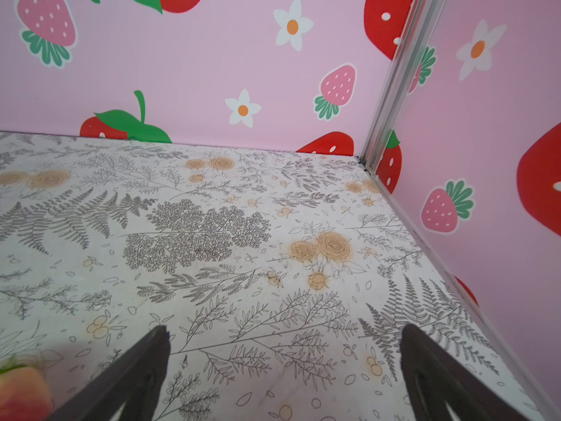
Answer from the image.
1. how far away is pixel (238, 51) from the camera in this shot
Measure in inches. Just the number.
14.8
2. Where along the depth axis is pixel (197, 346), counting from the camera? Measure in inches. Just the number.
7.4
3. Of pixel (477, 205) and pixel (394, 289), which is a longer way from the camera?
pixel (477, 205)
